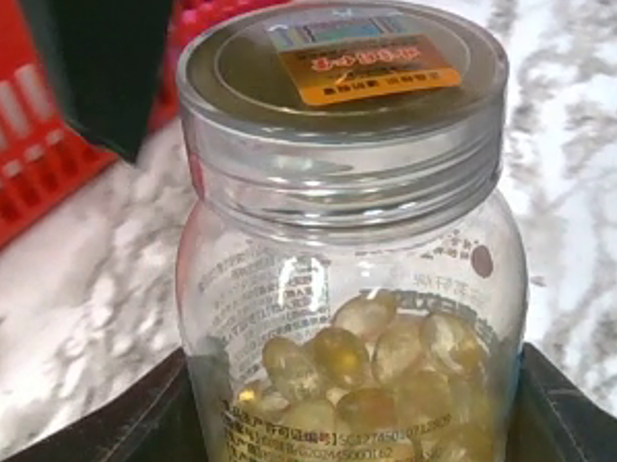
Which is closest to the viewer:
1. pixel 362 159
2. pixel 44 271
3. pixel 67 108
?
pixel 362 159

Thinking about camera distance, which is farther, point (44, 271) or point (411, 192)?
point (44, 271)

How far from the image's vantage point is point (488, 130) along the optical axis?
0.092m

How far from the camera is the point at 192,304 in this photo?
0.359 feet

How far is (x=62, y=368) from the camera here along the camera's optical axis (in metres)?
0.448

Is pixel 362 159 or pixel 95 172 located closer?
pixel 362 159

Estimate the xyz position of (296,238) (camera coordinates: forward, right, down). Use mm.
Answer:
(93, -1, 1)

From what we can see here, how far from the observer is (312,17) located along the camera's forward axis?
106 mm

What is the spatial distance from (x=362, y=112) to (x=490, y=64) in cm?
1.9

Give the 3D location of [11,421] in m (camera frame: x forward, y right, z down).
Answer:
(0.431, -0.152, 0.099)

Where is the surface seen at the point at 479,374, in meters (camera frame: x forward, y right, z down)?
(0.106, 0.023, 0.019)

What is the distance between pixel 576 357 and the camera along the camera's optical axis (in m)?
0.416

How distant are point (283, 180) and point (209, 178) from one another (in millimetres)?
12

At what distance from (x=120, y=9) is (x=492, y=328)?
6.6cm

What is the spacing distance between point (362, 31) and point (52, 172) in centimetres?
41.4

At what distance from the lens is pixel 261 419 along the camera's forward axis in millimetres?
107

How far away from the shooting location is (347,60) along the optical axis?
0.095 meters

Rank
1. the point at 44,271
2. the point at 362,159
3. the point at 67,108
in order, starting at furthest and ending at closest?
1. the point at 44,271
2. the point at 67,108
3. the point at 362,159

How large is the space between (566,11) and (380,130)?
55.3 centimetres

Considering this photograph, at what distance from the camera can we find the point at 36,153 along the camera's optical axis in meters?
0.472

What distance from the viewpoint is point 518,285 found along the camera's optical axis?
11.1 cm

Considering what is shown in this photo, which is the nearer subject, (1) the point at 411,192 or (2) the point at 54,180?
(1) the point at 411,192

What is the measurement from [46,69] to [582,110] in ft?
1.546
